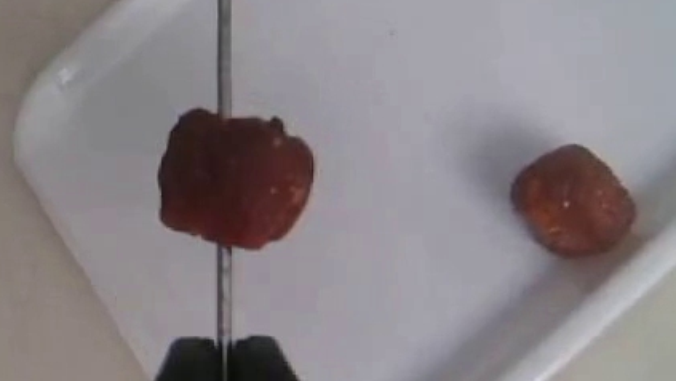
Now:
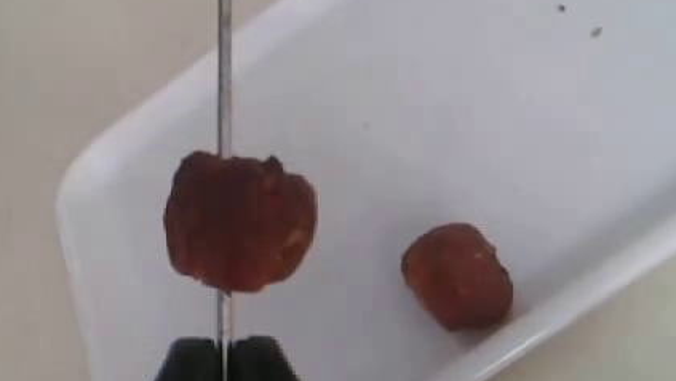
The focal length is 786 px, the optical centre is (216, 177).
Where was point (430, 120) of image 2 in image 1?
[469, 23]
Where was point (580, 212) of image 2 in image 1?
[674, 117]
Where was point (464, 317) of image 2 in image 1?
[590, 246]
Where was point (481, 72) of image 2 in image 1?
out of view
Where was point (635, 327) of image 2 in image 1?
out of view
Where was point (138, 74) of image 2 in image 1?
out of view
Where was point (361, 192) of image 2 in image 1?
[408, 111]
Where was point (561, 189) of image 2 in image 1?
[645, 93]
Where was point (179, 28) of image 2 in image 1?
out of view
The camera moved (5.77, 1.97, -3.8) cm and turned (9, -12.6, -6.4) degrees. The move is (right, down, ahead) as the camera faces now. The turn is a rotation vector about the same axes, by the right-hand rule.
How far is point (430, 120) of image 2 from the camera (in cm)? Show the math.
In image 1: (469, 23)
Lens distortion: small
With the camera's turn undone = (469, 23) rotated by (-9, 12.6, 6.4) degrees = (682, 181)
Shift in x = 682 - 430 = 252 px
Pixels from centre = 682 - 216 = 466 px
Depth = (focal length * move right - pixels from centre * move ahead) / shift = (786 * 5.77 - 466 * (-3.8)) / 252 = (4535.22 - (-1770.8)) / 252 = 6306.02 / 252 = 25.0 cm
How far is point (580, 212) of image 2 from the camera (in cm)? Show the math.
In image 1: (674, 117)
Lens distortion: small
With the camera's turn undone = (674, 117) rotated by (-9, 12.6, 6.4) degrees = (946, 313)
Shift in x = 946 - 580 = 366 px
Pixels from centre = 946 - 216 = 730 px
Depth = (focal length * move right - pixels from centre * move ahead) / shift = (786 * 5.77 - 730 * (-3.8)) / 366 = (4535.22 - (-2774)) / 366 = 7309.22 / 366 = 20.0 cm
